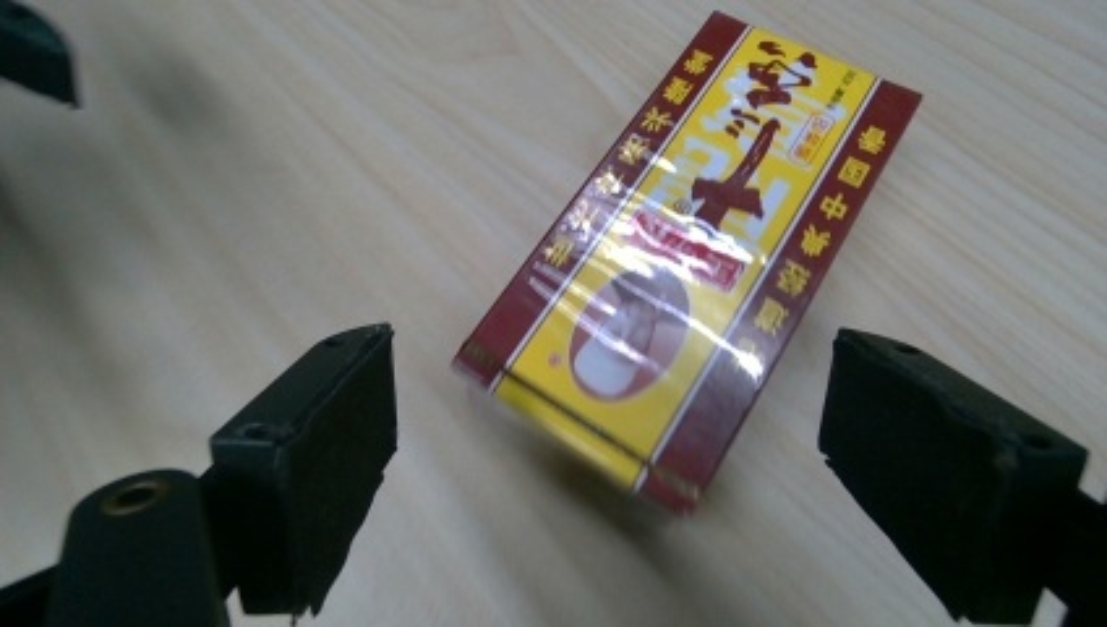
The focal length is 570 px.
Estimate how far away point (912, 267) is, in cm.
15.0
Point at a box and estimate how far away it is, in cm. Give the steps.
Position in the image: (627, 340)
Endpoints: (584, 186), (802, 308)
Span in the image = √((802 − 584)² + (308 − 186)²) = 250 px
True span ≈ 5.8 cm
Distance = focal length × true span / span in the image = 570 × 5.8 / 250 = 13.2 cm
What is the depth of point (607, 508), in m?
0.135
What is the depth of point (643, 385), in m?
0.120
